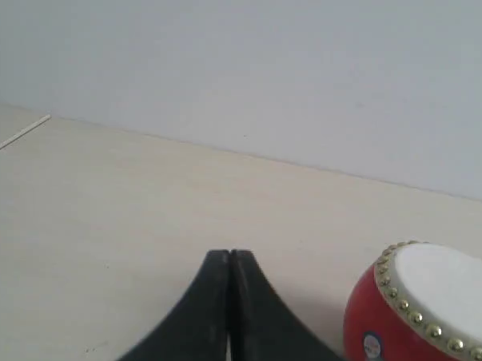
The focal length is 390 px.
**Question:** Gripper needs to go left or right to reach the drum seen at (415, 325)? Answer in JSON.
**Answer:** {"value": "right"}

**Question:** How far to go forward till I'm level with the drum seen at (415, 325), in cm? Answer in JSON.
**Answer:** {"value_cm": 11.1}

